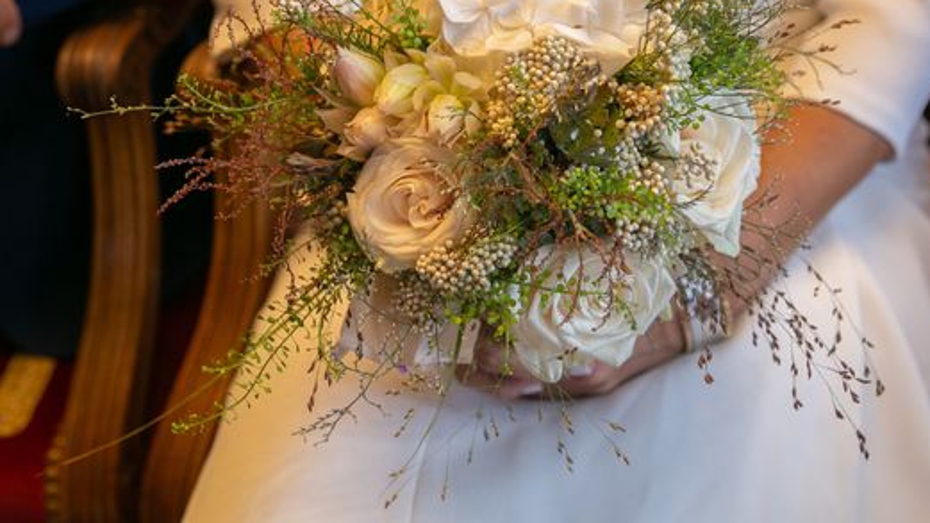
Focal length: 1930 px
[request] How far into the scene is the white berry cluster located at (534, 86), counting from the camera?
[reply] ~0.978 m
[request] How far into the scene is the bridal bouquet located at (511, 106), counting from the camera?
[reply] ~0.985 m
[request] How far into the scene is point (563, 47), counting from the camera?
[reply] ~0.986 m
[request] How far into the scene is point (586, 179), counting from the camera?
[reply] ~0.992 m
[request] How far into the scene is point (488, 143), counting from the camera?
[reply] ~0.995 m
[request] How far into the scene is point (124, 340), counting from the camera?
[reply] ~1.453 m
